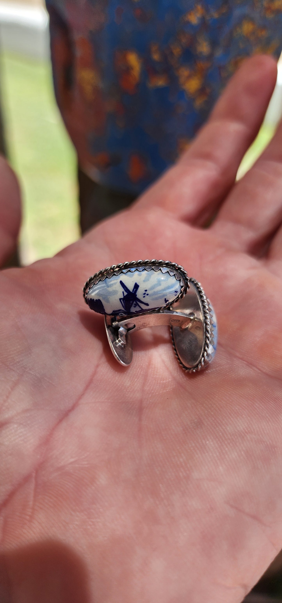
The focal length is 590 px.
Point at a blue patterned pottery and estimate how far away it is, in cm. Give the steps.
Pixel: (135, 290)
Edge pixels: (85, 299), (183, 281)
Size in the image = √((183 - 85)² + (299 - 281)²) = 100 px
Physical size ≈ 1.8 cm
Distance = focal length · physical size / size in the image = 590 · 1.8 / 100 = 10.6 cm
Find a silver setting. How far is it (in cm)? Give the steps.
Pixel: (170, 315)
Edge pixels: (87, 282), (215, 347)
Size in the image = √((215 - 87)² + (347 - 282)²) = 144 px
Physical size ≈ 2.7 cm
Distance = focal length · physical size / size in the image = 590 · 2.7 / 144 = 11.1 cm
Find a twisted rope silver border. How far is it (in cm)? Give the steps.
Pixel: (136, 265)
Edge pixels: (88, 278), (187, 275)
Size in the image = √((187 - 88)² + (278 - 275)²) = 99 px
Physical size ≈ 1.8 cm
Distance = focal length · physical size / size in the image = 590 · 1.8 / 99 = 10.7 cm
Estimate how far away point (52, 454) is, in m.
0.092
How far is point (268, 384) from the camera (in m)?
0.099
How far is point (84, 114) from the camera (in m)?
0.144
